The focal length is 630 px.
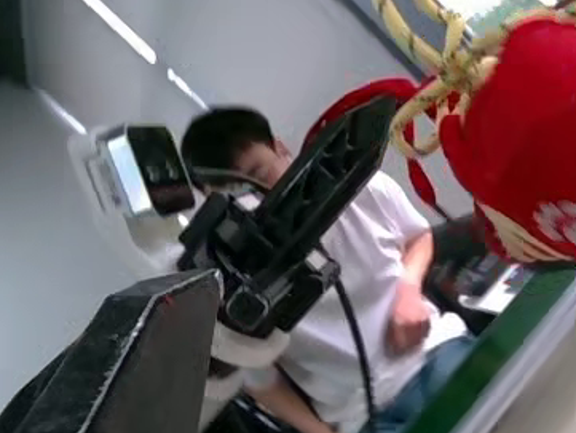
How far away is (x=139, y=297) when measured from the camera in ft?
0.27

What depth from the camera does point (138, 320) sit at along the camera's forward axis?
7.5 centimetres

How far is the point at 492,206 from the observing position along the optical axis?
248mm

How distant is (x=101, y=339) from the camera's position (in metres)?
0.07

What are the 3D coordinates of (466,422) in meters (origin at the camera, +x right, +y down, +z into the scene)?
(0.136, 0.158, 0.460)

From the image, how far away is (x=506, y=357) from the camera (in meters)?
0.48

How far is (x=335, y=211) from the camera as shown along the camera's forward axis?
0.840 feet

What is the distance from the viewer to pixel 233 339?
0.894ft

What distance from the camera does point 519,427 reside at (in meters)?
0.47

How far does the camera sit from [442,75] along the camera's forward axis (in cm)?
25.0

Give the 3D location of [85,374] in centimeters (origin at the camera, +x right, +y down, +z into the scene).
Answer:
(-2.1, 1.7, 6.7)
